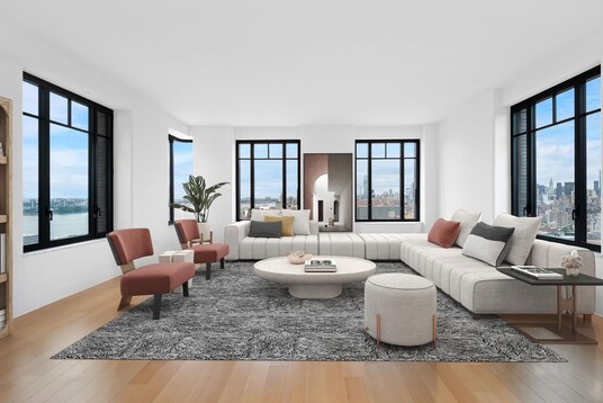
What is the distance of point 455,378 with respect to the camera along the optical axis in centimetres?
227

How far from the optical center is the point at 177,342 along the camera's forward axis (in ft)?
9.49

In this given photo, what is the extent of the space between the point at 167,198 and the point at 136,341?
13.3 feet

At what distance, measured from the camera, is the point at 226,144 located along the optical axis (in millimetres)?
7942

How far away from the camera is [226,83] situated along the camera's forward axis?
5049mm

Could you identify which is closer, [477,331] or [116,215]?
[477,331]

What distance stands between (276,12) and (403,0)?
41.9 inches

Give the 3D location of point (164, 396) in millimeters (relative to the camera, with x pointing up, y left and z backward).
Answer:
(-1140, 797, -2118)

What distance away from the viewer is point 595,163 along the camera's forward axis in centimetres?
371

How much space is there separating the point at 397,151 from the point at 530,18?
5.15 meters

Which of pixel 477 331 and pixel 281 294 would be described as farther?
pixel 281 294

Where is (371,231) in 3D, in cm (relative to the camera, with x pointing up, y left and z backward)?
(-67, -160, -806)

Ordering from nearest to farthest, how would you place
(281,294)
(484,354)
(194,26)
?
(484,354)
(194,26)
(281,294)

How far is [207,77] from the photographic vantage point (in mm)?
4765

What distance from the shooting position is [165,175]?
6.57 m

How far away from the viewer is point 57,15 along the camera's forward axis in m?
3.16

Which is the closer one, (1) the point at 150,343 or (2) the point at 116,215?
(1) the point at 150,343

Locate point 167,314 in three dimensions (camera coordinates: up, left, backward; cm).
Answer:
(-112, 133, -358)

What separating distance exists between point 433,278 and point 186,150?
6.11m

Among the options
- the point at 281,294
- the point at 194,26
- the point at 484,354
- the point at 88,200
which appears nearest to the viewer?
the point at 484,354

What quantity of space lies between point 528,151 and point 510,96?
0.82 metres

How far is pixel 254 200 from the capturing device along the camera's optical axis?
834 centimetres

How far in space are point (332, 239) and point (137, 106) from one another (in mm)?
3884
